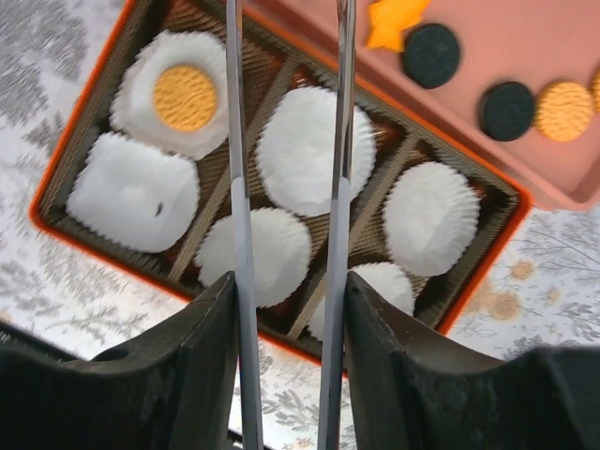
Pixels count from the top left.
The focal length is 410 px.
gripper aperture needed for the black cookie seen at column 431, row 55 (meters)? 0.046
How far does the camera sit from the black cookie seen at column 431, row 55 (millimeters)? 303
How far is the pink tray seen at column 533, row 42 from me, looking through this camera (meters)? 0.322
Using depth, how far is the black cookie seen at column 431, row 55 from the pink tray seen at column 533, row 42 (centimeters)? 9.3
